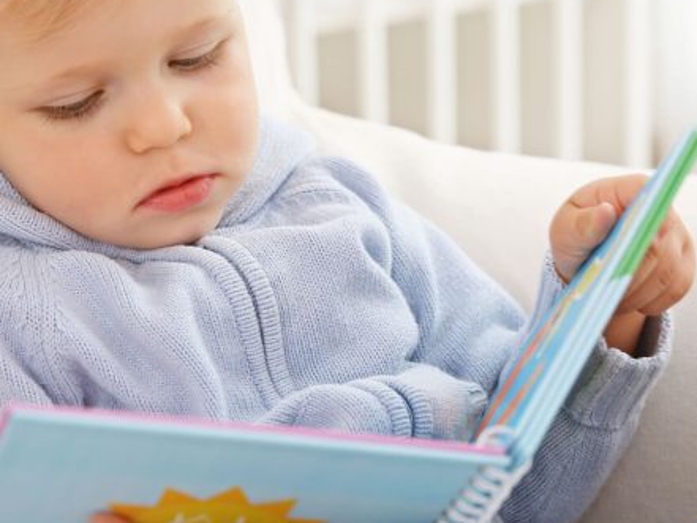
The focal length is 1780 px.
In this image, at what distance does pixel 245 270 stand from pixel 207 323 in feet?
0.12

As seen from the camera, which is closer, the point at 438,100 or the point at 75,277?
the point at 75,277

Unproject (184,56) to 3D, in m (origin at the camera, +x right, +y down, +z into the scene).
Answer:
(-0.08, -0.10, 0.86)

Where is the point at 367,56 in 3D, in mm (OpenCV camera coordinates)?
(20, -213, 1838)

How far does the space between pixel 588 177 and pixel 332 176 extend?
6.2 inches

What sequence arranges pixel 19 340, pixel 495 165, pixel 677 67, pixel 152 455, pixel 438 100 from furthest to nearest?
pixel 677 67, pixel 438 100, pixel 495 165, pixel 19 340, pixel 152 455

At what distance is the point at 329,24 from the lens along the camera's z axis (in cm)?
186

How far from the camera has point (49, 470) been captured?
0.63 m

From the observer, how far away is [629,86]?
208 centimetres

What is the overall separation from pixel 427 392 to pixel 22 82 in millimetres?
253

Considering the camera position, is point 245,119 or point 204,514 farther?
point 245,119

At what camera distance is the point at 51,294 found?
846 mm

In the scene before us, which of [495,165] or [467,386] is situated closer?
[467,386]

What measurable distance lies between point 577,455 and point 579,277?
140 millimetres

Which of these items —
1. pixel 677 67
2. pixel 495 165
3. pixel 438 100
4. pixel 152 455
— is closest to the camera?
pixel 152 455

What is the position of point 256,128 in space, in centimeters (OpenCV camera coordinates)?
(-5, -7, 91)

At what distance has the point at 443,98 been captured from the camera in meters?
1.91

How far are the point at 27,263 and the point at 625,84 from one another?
1.34m

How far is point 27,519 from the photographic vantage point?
663mm

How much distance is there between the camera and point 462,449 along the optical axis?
628 mm

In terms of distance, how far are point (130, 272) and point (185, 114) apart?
9 centimetres

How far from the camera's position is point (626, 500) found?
0.99 metres

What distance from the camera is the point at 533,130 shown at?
2.20 metres
